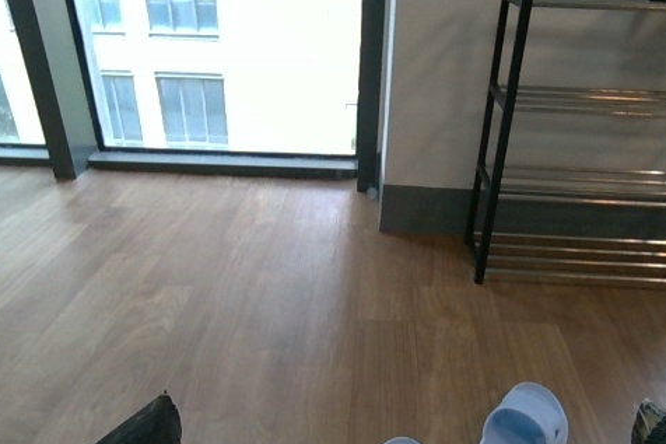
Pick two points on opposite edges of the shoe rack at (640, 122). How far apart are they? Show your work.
Real span ≈ 52.6 cm
Edge pixels: (615, 282), (659, 1)
Span in the image = √((659 − 615)² + (282 − 1)²) = 284 px
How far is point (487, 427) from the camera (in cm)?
74.0
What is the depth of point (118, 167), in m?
1.678
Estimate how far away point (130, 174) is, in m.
1.657
